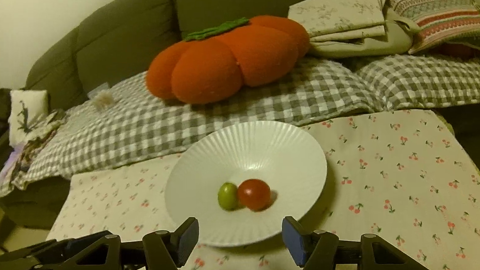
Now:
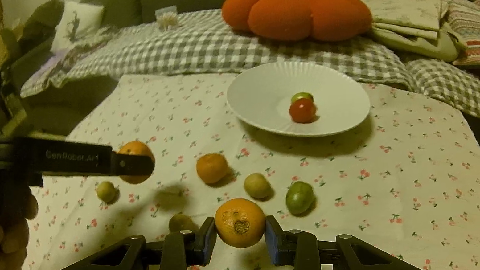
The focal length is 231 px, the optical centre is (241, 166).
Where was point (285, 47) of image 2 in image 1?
[220, 107]
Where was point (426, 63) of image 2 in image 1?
[380, 65]
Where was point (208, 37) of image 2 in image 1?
[141, 115]
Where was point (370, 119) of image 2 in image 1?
[332, 170]
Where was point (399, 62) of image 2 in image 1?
[350, 76]
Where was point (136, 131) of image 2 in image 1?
hidden
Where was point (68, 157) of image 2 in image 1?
moved
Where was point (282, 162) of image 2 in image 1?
[240, 267]
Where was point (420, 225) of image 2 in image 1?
out of view
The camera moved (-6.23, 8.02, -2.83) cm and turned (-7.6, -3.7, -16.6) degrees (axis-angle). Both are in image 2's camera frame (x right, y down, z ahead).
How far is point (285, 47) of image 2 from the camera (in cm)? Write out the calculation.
Match in image 1: (220, 107)
Lens distortion: too large to triangulate
Depth ≈ 42.4 cm
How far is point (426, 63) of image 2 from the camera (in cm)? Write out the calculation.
Match in image 1: (380, 65)
Lens distortion: too large to triangulate
Depth ≈ 38.5 cm
